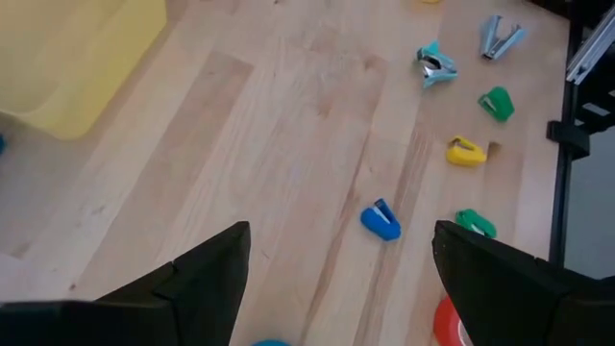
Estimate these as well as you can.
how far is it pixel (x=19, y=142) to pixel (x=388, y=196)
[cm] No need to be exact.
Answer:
Around 34 cm.
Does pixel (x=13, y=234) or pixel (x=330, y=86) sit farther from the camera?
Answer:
Pixel (x=330, y=86).
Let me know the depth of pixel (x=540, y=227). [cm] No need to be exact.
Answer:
Around 34 cm.
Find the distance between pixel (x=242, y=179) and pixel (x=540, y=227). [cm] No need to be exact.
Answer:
Around 33 cm.
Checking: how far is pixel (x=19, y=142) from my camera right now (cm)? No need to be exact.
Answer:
Around 27 cm.
